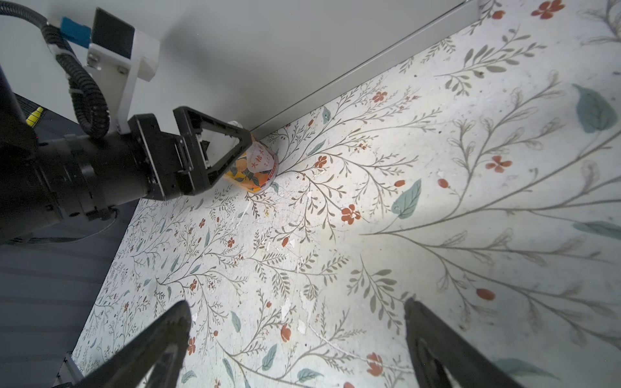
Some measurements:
Question: When you look at this photo, can you tell me which of the two, pixel (138, 188) or pixel (299, 165), is positioned farther away from the camera that took it?
Answer: pixel (299, 165)

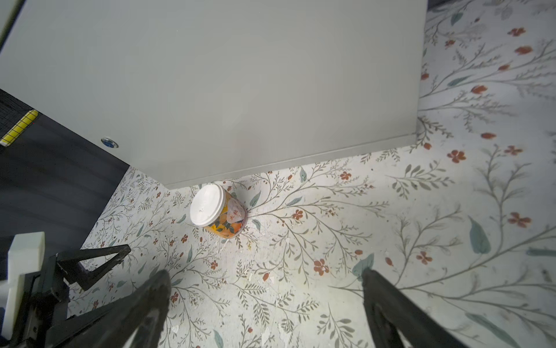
Question: When you look at this photo, can you tell me which of the two, pixel (99, 173) or pixel (176, 320), is positioned farther away from the camera that took it?
Answer: pixel (99, 173)

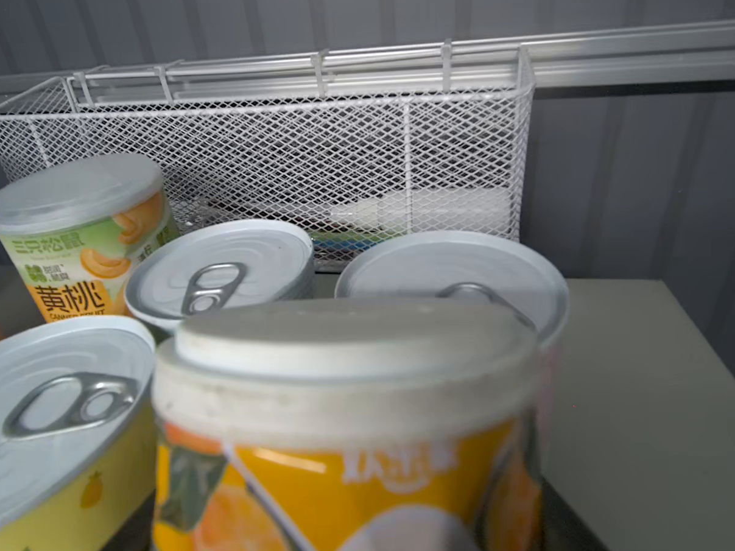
Question: When you look at this photo, can you tell me which of the two, pixel (603, 171) or pixel (382, 280), is positioned farther away from the camera that took it?
Answer: pixel (603, 171)

